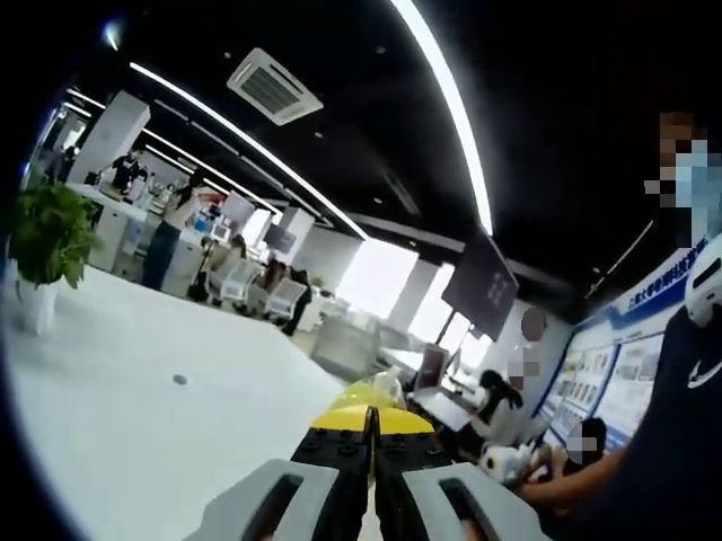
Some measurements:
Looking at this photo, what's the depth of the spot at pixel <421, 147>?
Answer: Estimated at 2.24 metres.
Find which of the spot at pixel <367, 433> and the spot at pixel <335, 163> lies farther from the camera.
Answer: Looks like the spot at pixel <335, 163>.
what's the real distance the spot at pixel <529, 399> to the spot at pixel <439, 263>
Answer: Approximately 3.43 metres.
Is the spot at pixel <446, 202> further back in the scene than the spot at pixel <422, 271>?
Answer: nope
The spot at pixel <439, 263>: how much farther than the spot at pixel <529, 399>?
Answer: Around 2.00 metres deeper.
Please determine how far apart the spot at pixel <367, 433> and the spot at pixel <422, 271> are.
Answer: Best guess: 5.35 metres.
